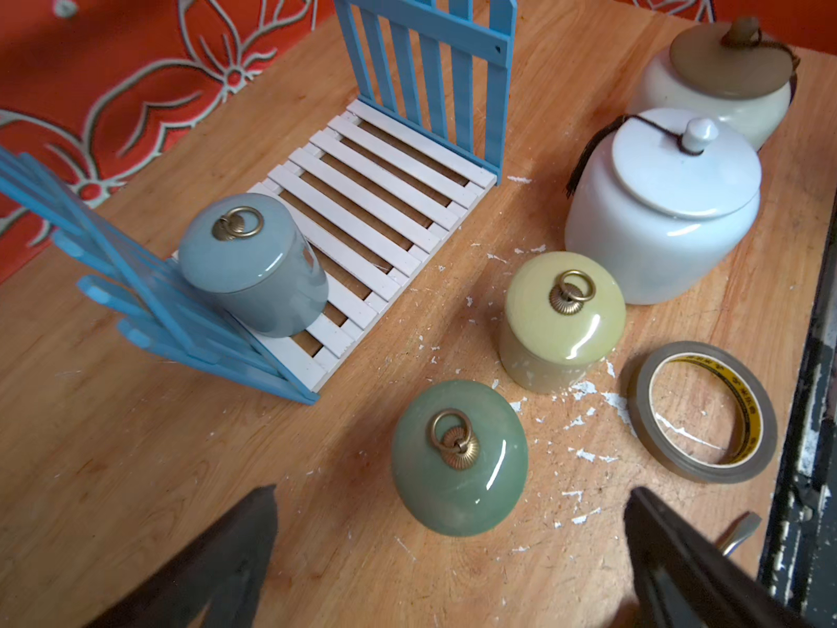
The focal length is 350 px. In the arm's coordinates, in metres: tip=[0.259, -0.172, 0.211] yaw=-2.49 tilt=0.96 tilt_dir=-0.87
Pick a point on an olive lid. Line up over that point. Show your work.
Olive lid: pixel (724, 57)
Going straight down, the gripper lands at: (458, 504)
Error right in the picture ~ 0.234 m
Error up in the picture ~ 0.317 m
Picture right, in the arm's axes = (cos(yaw), sin(yaw)) = (cos(-2.49), sin(-2.49)) = (-0.795, -0.606)
Picture up, in the arm's axes = (-sin(yaw), cos(yaw)) = (0.606, -0.795)
Move = error right * picture right + error up * picture up = 0.234 * (-0.795, -0.606) + 0.317 * (0.606, -0.795) = (0.006, -0.394) m
New position = tip + move = (0.259, -0.172) + (0.006, -0.394) = (0.265, -0.566) m
Distance to move = sqrt(0.006**2 + (-0.394)**2) = 0.394 m
Lined up before moving (within 0.02 m)? 0.394 >= 0.02, so no
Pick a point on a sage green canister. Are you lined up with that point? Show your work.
Sage green canister: pixel (459, 448)
Going straight down, the gripper lands at: (458, 504)
Error right in the picture ~ 0.002 m
Error up in the picture ~ 0.025 m
Picture right, in the arm's axes = (cos(yaw), sin(yaw)) = (cos(-2.49), sin(-2.49)) = (-0.795, -0.606)
Picture up, in the arm's axes = (-sin(yaw), cos(yaw)) = (0.606, -0.795)
Move = error right * picture right + error up * picture up = 0.002 * (-0.795, -0.606) + 0.025 * (0.606, -0.795) = (0.014, -0.021) m
New position = tip + move = (0.259, -0.172) + (0.014, -0.021) = (0.273, -0.193) m
Distance to move = sqrt(0.014**2 + (-0.021)**2) = 0.025 m
Lined up (within 0.02 m)? 0.025 >= 0.02, so no
